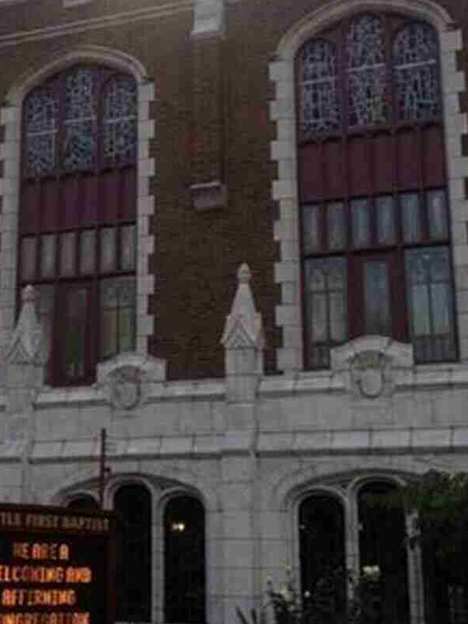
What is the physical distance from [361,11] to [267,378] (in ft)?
24.3

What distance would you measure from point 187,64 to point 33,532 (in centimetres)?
1172

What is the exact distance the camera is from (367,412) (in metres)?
18.7

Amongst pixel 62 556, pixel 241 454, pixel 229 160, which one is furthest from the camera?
pixel 229 160

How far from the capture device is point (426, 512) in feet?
48.5

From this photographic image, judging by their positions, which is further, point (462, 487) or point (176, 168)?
point (176, 168)

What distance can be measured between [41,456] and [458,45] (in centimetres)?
1019

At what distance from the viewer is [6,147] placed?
24.3m

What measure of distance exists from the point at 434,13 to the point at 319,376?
7148 millimetres

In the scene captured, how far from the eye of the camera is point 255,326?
19.6m

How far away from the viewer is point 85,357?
75.4ft

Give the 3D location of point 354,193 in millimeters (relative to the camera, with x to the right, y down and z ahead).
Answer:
(2157, -2128, 21617)

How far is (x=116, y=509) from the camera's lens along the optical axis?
20.0 m

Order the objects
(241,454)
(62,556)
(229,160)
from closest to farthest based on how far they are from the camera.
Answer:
(62,556) < (241,454) < (229,160)

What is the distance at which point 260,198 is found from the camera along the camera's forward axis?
21.8 metres

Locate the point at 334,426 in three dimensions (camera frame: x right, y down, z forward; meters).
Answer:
(1.52, 1.73, 18.67)

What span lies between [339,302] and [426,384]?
345cm

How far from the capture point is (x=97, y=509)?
15291mm

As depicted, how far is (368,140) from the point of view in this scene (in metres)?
21.8

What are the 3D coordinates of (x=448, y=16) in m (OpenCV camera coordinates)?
(3.81, -5.26, 21.40)

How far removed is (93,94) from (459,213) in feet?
26.0

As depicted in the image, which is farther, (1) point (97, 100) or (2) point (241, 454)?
(1) point (97, 100)

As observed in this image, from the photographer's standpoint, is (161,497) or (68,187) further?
(68,187)
